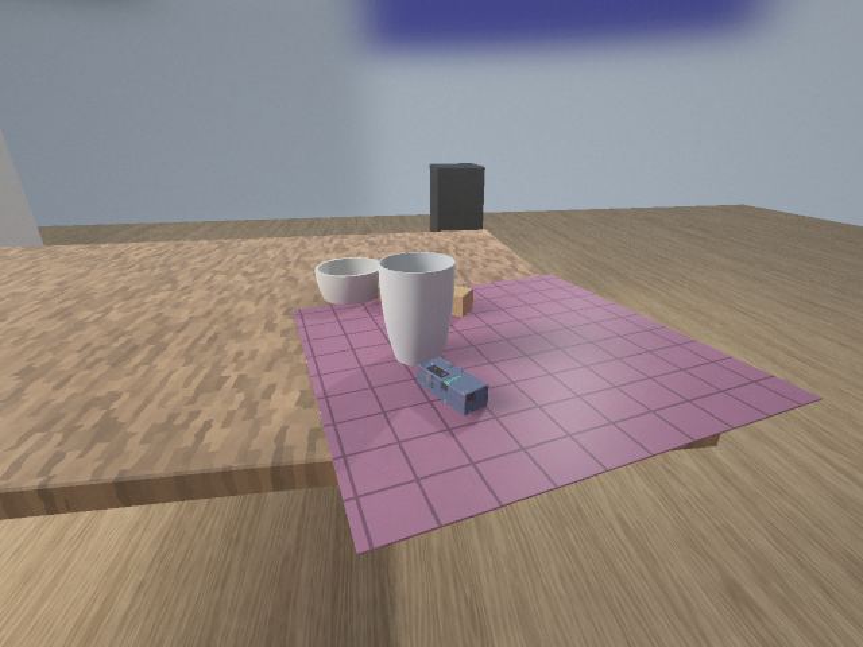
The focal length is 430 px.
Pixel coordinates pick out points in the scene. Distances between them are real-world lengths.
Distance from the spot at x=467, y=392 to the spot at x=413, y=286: 11.2 cm
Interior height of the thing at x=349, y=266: 3.7 cm
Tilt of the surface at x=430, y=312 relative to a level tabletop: 86 deg
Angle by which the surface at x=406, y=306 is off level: 87 deg
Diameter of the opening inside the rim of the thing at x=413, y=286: 7.5 cm
